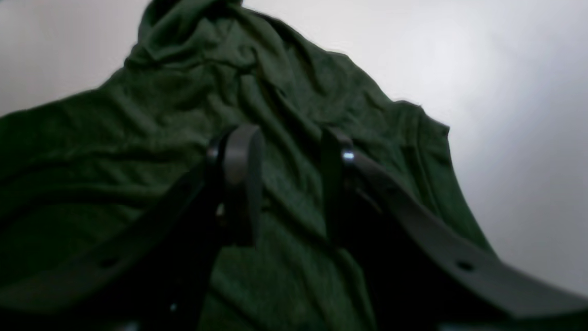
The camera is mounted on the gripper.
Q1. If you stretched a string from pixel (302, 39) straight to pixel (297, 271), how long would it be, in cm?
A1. 18.7 centimeters

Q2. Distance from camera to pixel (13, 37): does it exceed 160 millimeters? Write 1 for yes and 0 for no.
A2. 1

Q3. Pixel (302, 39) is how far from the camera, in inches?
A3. 9.4 inches

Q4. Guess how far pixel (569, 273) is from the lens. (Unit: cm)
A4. 17.8 centimeters

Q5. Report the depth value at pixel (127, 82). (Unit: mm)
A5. 275 millimeters

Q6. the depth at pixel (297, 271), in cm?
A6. 19.8 centimeters

